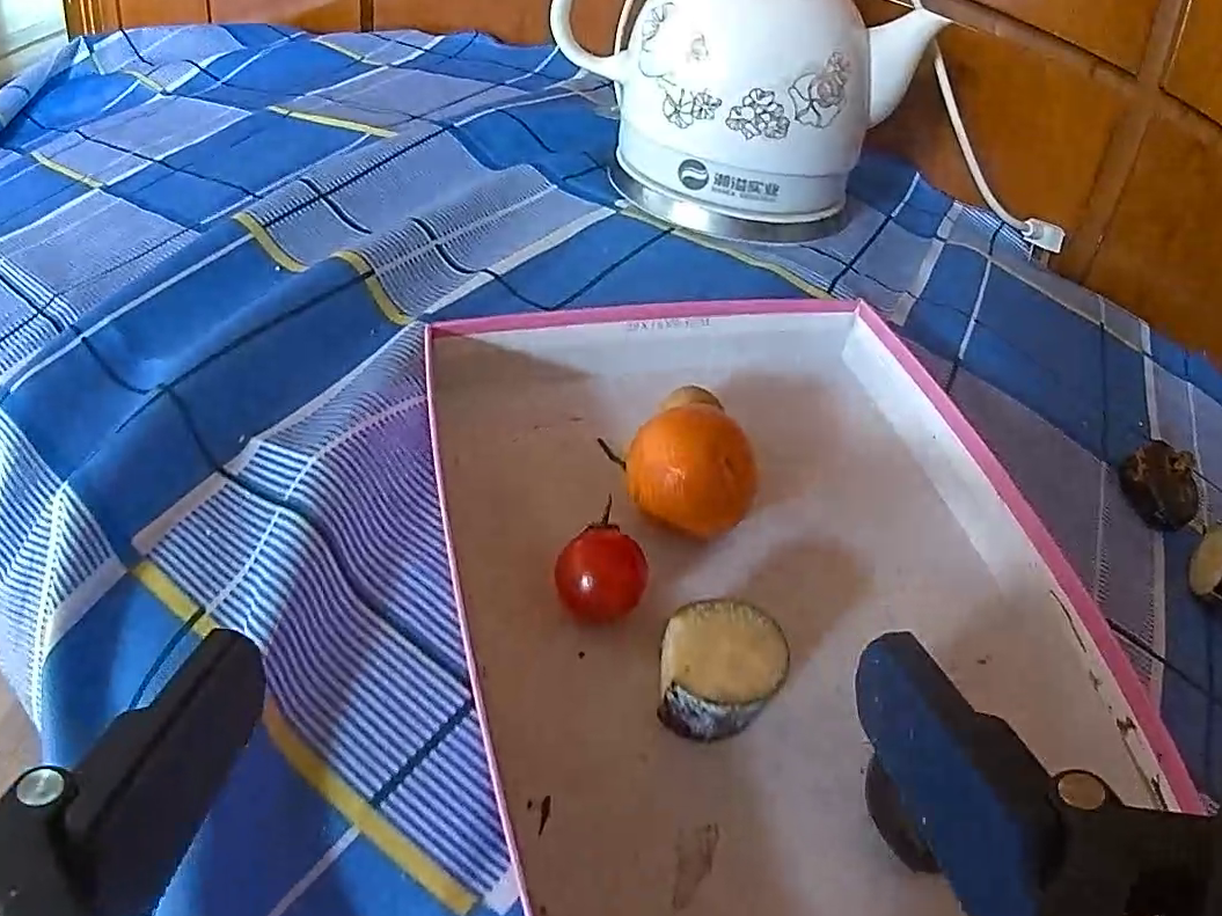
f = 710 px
Using a depth slice that isolates whichever of the white ceramic kettle and the small red tomato at (599, 571) is nearer, would the slice contain the small red tomato at (599, 571)? Yes
When painting this scene from back to front, would the white ceramic kettle be painted after the small red tomato at (599, 571)? No
